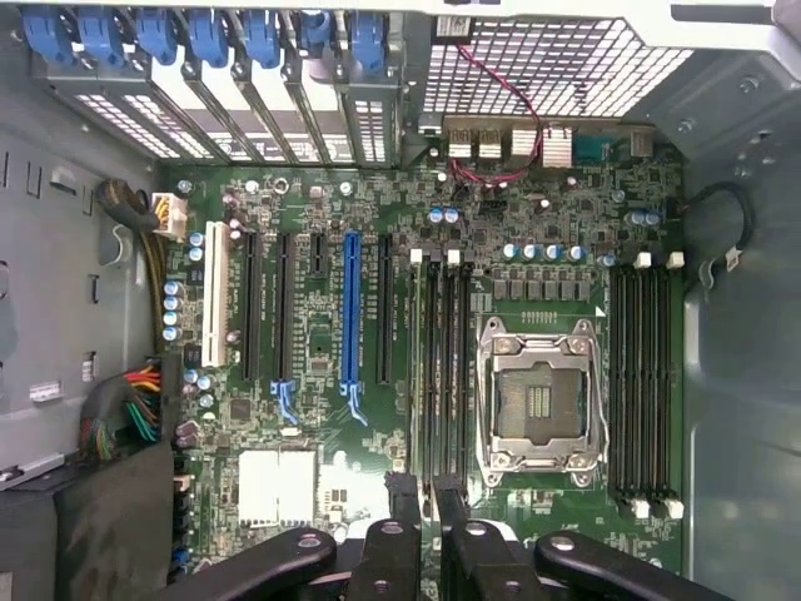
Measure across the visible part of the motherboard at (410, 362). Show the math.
Actual size ≈ 30.8 cm
Edge pixels: (184, 366), (681, 359)
Size in the image = √((681 − 184)² + (366 − 359)²) = 497 px
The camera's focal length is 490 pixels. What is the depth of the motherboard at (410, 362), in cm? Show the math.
Depth = focal length × actual size / size in the image = 490 × 30.8 / 497 = 30.4 cm
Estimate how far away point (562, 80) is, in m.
0.234
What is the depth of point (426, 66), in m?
0.223
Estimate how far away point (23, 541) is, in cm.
17.6
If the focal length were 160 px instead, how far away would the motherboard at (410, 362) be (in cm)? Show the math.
Depth = focal length × actual size / size in the image = 160 × 30.8 / 497 = 9.9 cm
